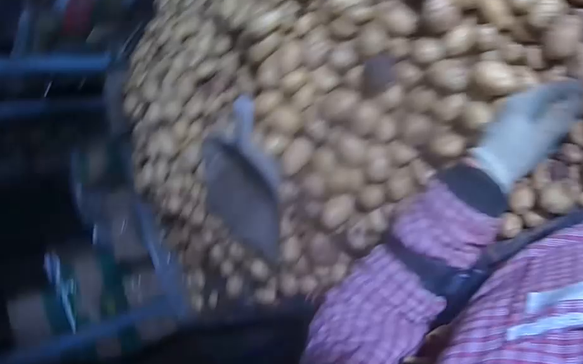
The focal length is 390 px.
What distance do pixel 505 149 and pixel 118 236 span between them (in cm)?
140.7

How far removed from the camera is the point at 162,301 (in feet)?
4.689

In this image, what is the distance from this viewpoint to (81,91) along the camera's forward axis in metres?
2.342

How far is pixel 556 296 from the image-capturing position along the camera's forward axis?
0.690ft

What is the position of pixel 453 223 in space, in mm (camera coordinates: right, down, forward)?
(154, 43, 352)

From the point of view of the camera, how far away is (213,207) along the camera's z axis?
798 mm

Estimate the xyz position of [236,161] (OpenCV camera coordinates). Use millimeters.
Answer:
(-99, -34, 694)

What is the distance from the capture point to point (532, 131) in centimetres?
32.7

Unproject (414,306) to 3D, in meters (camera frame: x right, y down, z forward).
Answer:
(0.116, 0.128, 0.367)

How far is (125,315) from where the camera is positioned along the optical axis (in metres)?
1.473

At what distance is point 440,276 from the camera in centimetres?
39.0

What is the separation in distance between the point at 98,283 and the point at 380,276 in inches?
55.11

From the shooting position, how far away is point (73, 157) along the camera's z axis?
1.974 metres

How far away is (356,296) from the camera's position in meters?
0.382
